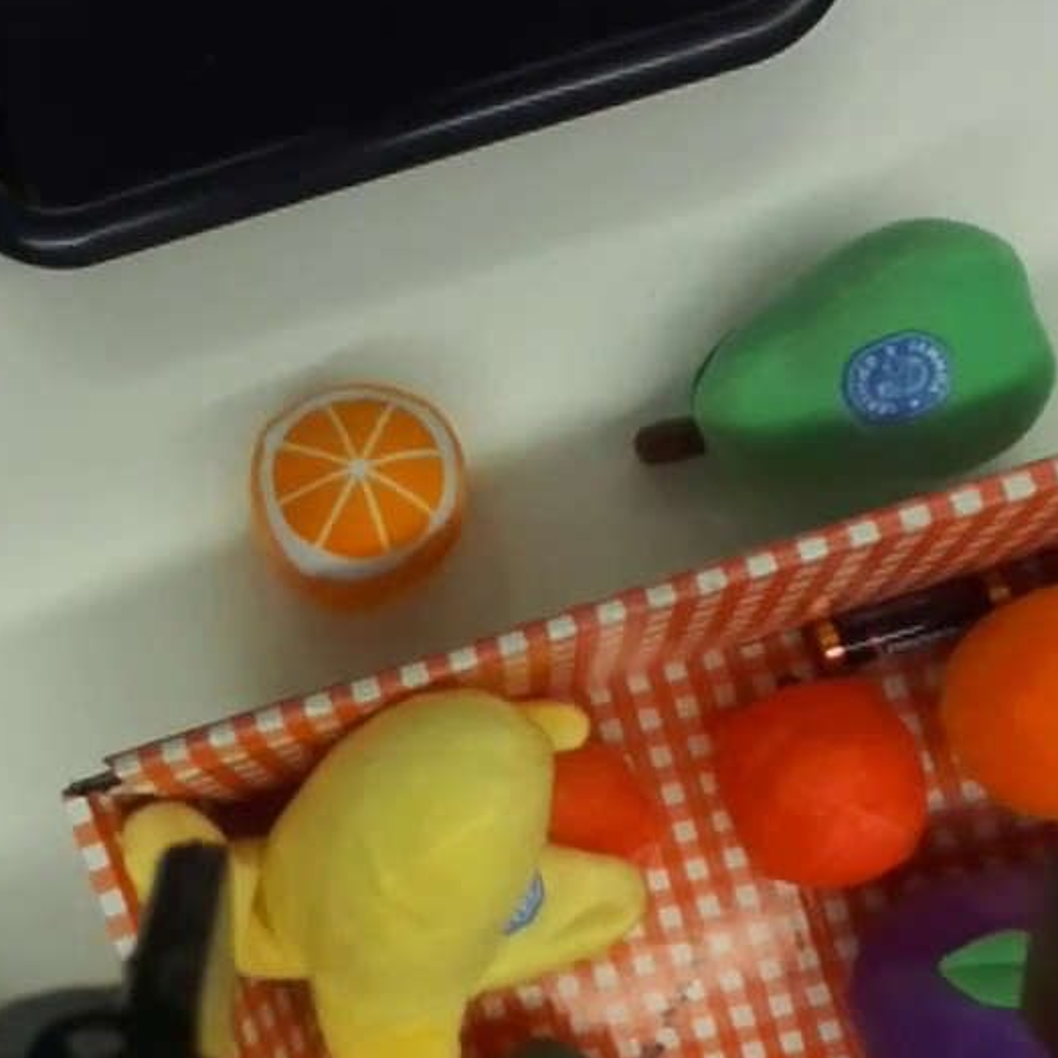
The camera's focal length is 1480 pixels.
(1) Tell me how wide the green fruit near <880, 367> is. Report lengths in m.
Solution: Around 0.074 metres.
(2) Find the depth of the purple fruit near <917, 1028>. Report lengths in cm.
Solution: Around 34.7 centimetres.
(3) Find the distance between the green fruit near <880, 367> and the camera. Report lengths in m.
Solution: Around 0.339 metres.
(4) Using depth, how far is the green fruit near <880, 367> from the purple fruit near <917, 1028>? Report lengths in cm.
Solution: Around 15.4 centimetres.
